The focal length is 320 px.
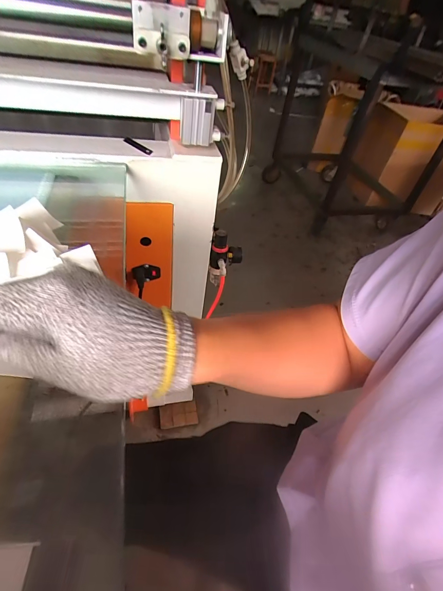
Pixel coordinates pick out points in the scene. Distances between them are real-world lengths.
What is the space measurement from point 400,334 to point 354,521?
139mm

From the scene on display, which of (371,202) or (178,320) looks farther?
(371,202)

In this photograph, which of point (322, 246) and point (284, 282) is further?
point (322, 246)

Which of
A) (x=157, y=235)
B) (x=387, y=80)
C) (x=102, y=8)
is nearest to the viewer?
(x=102, y=8)

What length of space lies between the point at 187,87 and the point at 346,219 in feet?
5.979

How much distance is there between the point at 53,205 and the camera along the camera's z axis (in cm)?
52.6

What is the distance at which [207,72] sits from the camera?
1.735 feet

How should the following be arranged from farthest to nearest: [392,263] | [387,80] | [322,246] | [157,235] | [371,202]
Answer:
[371,202] > [322,246] > [387,80] > [157,235] > [392,263]

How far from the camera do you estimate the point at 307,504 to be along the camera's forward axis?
1.027 ft

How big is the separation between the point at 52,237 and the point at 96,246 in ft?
0.875

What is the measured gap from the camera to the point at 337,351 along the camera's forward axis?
299 millimetres

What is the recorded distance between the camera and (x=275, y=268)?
5.675ft

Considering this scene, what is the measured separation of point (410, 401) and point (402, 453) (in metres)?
0.031

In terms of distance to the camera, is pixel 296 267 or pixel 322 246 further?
pixel 322 246

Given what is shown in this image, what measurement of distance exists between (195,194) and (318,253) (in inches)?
62.77

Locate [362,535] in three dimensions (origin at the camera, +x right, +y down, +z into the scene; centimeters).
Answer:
(9.5, 16.2, 21.3)

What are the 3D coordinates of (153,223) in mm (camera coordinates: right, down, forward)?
(-126, -134, 585)

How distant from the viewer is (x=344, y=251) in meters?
2.114

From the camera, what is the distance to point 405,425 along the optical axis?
0.193m

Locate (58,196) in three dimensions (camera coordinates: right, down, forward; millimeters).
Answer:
(-267, -163, 518)

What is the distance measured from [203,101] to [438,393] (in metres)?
0.469

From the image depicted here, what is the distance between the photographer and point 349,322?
29.3cm

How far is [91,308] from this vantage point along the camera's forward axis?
16.7 cm
